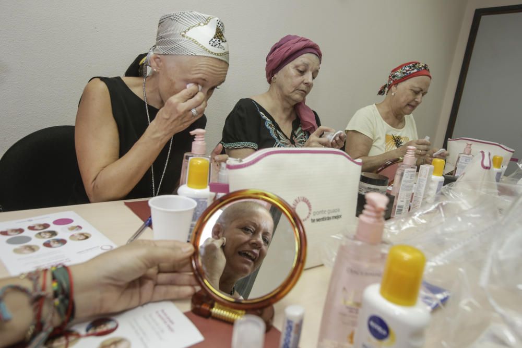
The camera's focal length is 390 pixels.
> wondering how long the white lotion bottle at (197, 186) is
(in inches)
5.3 in
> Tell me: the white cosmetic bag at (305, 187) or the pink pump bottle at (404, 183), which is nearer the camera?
The white cosmetic bag
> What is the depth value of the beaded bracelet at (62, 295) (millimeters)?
444 mm
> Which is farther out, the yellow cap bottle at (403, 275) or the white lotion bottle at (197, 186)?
The white lotion bottle
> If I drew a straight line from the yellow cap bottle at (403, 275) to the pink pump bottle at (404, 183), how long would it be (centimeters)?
58.4 cm
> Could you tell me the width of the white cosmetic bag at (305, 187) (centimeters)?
23.6 cm
